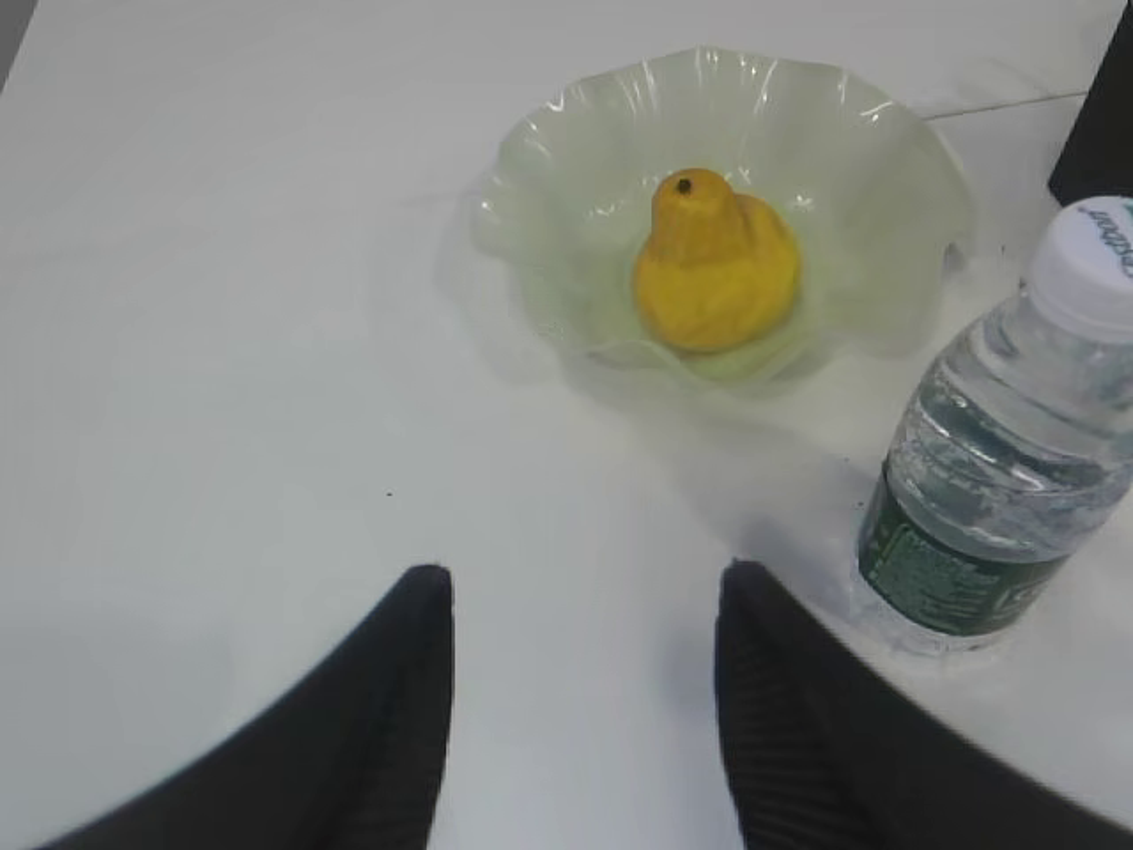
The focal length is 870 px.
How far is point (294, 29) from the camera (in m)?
0.61
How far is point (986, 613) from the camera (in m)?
0.28
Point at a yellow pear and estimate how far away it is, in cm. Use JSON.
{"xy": [716, 264], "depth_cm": 36.4}
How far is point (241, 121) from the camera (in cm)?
55.0
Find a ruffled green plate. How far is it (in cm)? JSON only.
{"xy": [530, 162], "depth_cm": 43.5}
